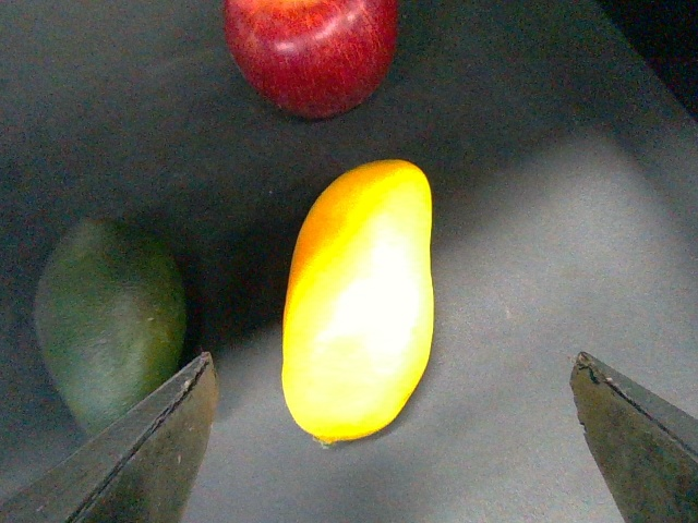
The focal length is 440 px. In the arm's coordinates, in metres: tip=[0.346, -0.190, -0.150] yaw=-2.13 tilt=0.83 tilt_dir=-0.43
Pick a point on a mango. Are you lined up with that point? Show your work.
Mango: pixel (359, 304)
Spot straight below the gripper: (392, 377)
Gap right in the picture ≈ -0.012 m
Gap up in the picture ≈ 0.025 m
Picture right, in the arm's axes = (cos(yaw), sin(yaw)) = (cos(-2.13), sin(-2.13)) = (-0.531, -0.848)
Picture up, in the arm's axes = (-sin(yaw), cos(yaw)) = (0.848, -0.531)
Move = gap right · picture right + gap up · picture up = -0.012 · (-0.531, -0.848) + 0.025 · (0.848, -0.531) = (0.028, -0.003) m
Goal = tip + move = (0.346, -0.190) + (0.028, -0.003) = (0.374, -0.193) m
Length of the move = √(0.028² + (-0.003)²) = 0.028 m
Lined up (within 0.02 m)? 0.028 ≥ 0.02, so no
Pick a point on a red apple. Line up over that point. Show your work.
Red apple: pixel (312, 48)
Spot straight below the gripper: (392, 377)
Gap right in the picture ≈ -0.030 m
Gap up in the picture ≈ 0.127 m
Picture right, in the arm's axes = (cos(yaw), sin(yaw)) = (cos(-2.13), sin(-2.13)) = (-0.531, -0.848)
Picture up, in the arm's axes = (-sin(yaw), cos(yaw)) = (0.848, -0.531)
Move = gap right · picture right + gap up · picture up = -0.030 · (-0.531, -0.848) + 0.127 · (0.848, -0.531) = (0.124, -0.042) m
Goal = tip + move = (0.346, -0.190) + (0.124, -0.042) = (0.470, -0.232) m
Length of the move = √(0.124² + (-0.042)²) = 0.131 m
Already lined up (within 0.02 m)? 0.131 ≥ 0.02, so no
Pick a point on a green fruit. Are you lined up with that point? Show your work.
Green fruit: pixel (109, 321)
Spot straight below the gripper: (392, 377)
Gap right in the picture ≈ -0.107 m
Gap up in the picture ≈ 0.019 m
Picture right, in the arm's axes = (cos(yaw), sin(yaw)) = (cos(-2.13), sin(-2.13)) = (-0.531, -0.848)
Picture up, in the arm's axes = (-sin(yaw), cos(yaw)) = (0.848, -0.531)
Move = gap right · picture right + gap up · picture up = -0.107 · (-0.531, -0.848) + 0.019 · (0.848, -0.531) = (0.073, 0.081) m
Goal = tip + move = (0.346, -0.190) + (0.073, 0.081) = (0.419, -0.109) m
Length of the move = √(0.073² + 0.081²) = 0.109 m
Lined up (within 0.02 m)? 0.109 ≥ 0.02, so no
